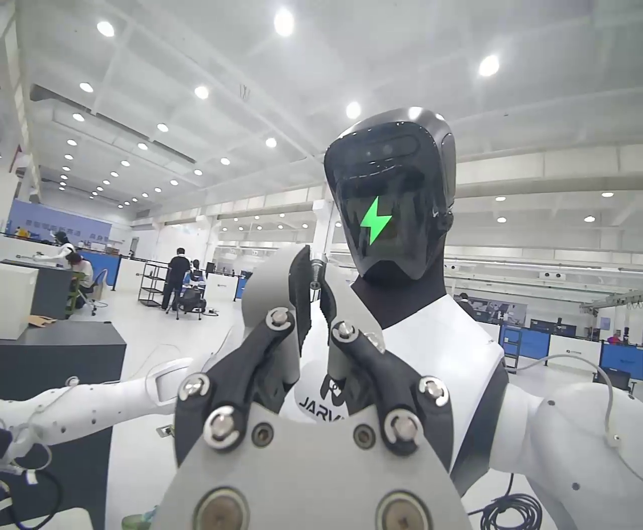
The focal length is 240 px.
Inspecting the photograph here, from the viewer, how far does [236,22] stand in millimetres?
3355

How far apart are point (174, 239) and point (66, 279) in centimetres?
481.5

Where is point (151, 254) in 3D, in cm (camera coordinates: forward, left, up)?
(677.6, 465.6, 36.4)

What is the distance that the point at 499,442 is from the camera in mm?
228

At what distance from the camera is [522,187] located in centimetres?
478.1

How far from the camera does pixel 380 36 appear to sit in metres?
3.300

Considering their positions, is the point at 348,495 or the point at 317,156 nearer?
the point at 348,495

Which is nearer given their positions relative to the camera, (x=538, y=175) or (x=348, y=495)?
(x=348, y=495)

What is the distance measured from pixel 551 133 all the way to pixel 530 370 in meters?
4.910

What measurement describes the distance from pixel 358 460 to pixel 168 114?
7.048 m

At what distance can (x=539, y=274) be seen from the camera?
20.678ft

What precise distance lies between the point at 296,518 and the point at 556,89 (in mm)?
5737

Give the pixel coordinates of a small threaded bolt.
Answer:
(314,274)

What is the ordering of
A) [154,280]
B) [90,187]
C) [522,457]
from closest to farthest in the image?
[522,457] → [154,280] → [90,187]

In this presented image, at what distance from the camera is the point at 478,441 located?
223 millimetres

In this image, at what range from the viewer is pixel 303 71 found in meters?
4.003

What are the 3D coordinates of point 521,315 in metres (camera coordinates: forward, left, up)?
(6.371, -5.752, -1.333)

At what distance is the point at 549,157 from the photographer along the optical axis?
4.322 metres
